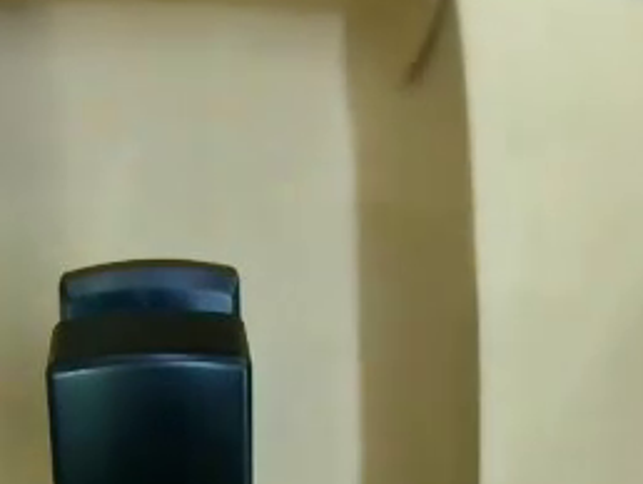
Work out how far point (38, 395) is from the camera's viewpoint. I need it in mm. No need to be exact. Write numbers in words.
Three hundred eleven millimetres.
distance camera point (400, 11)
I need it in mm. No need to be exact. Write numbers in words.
Three hundred twenty-nine millimetres.
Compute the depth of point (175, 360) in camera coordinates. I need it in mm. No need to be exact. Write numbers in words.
One hundred fourteen millimetres.
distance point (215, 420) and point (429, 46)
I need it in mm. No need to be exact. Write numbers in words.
Two hundred twenty-two millimetres.
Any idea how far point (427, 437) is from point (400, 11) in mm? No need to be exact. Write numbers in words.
One hundred fifty-four millimetres.
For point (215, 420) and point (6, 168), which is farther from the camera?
Point (6, 168).
